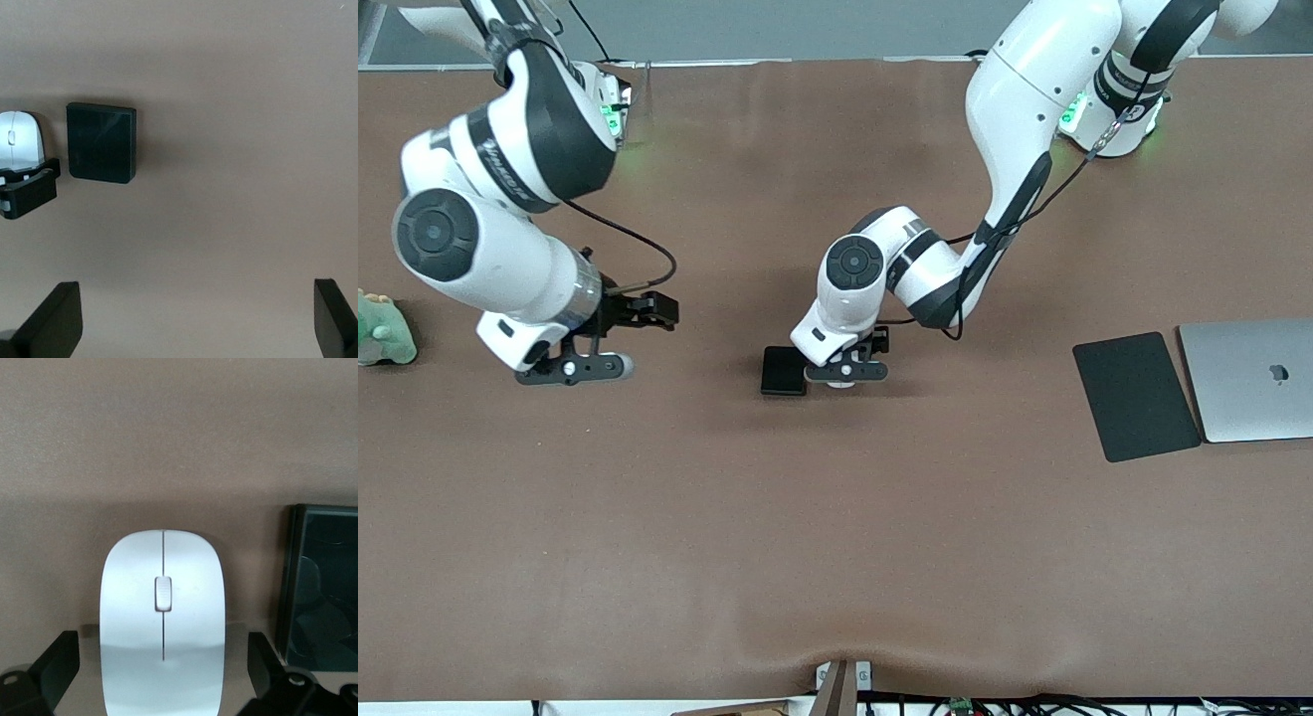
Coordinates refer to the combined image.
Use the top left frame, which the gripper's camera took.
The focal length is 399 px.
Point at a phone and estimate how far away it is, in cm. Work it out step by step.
Location: (104, 142)
Opposite edges: (101, 104), (101, 180)
Span in pixels = 180 - 104 = 76 px
Physical span ≈ 8.4 cm
Distance = focal length * physical span / span in pixels = 399 * 8.4 / 76 = 44.1 cm
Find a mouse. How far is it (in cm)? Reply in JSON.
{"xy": [18, 136], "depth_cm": 41.7}
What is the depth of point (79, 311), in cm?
14.6
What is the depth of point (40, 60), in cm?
41.7
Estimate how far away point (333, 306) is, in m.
0.127
